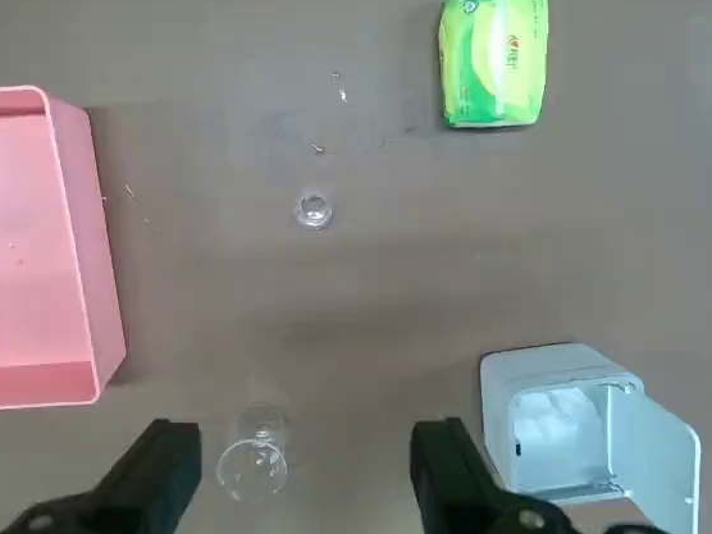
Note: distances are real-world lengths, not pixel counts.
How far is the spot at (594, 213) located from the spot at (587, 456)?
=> 298 mm
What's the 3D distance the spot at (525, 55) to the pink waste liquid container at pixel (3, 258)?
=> 631 mm
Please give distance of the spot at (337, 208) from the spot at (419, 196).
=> 98 mm
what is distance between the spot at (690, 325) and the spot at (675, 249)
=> 107 mm
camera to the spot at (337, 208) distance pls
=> 588 mm
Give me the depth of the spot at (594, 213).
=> 609 mm
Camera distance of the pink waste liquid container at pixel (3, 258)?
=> 573 mm
